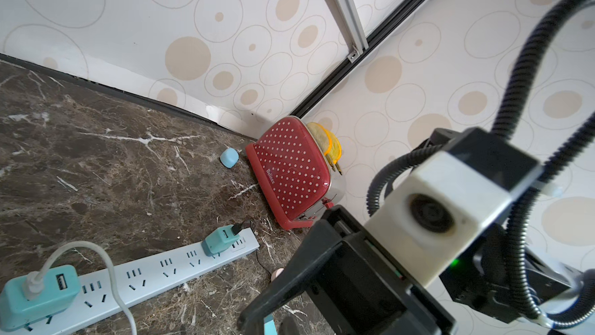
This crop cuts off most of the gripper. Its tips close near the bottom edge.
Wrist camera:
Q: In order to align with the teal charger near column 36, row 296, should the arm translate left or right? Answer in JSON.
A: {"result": "left"}
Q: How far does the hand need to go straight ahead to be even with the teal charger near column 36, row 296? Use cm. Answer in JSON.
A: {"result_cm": 5.2}
